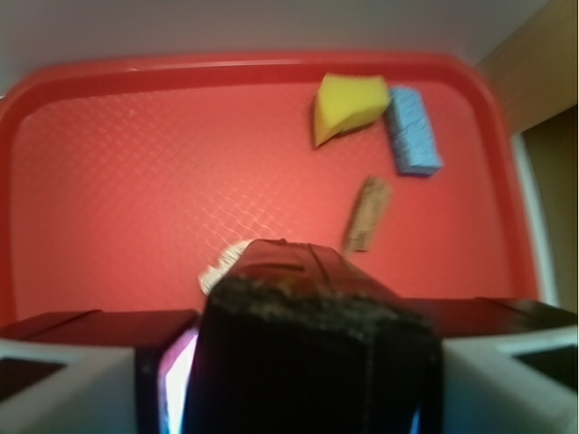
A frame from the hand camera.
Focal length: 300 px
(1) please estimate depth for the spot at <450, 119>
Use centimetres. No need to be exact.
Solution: 26 cm
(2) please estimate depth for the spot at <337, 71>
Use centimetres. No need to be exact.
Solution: 25 cm
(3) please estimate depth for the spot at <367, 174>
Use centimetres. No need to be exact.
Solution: 24 cm
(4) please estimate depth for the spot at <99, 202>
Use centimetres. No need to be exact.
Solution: 21 cm
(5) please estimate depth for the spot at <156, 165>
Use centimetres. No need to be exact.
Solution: 22 cm
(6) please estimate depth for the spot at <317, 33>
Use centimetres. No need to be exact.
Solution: 23 cm
